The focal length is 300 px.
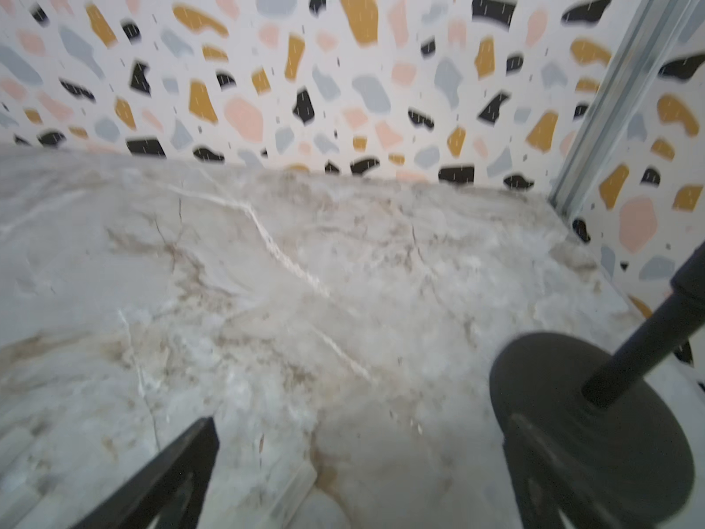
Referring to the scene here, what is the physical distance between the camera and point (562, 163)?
44.2 cm

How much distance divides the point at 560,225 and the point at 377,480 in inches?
14.46

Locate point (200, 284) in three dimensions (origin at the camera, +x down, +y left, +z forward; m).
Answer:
(0.017, 0.139, 0.276)

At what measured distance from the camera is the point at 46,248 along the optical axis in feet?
0.994

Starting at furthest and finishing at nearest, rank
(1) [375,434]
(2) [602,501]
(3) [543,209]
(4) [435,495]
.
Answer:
(3) [543,209]
(1) [375,434]
(4) [435,495]
(2) [602,501]

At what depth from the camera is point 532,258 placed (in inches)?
12.72

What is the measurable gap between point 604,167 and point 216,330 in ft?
1.715

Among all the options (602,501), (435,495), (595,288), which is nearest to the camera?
(602,501)

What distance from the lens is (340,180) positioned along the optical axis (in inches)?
17.36

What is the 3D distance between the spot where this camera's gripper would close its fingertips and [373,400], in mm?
115

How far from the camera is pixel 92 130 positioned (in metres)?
0.473

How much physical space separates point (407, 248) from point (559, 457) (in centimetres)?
26.3

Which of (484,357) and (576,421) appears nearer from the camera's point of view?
(576,421)

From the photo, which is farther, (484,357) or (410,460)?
(484,357)

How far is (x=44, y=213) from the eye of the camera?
0.346m

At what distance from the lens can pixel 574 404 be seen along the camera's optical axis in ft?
0.616

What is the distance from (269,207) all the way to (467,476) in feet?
1.060

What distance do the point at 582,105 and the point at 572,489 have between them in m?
0.495

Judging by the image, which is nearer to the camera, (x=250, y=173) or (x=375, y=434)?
(x=375, y=434)

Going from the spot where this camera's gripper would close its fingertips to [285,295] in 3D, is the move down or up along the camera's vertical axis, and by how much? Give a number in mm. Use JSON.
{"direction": "up", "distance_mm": 24}

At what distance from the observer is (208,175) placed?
433 mm

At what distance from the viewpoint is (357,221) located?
363 millimetres

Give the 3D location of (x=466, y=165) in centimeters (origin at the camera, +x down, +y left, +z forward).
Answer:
(-14.5, -17.9, 45.7)

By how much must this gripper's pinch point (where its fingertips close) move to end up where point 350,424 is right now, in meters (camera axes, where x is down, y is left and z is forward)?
(0.046, 0.005, 0.096)

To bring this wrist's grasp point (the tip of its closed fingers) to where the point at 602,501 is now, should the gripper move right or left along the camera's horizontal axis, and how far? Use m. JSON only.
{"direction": "right", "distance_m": 0.049}

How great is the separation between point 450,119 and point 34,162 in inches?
23.49

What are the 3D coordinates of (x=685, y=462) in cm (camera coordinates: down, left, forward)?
(10.7, -19.3, 16.6)
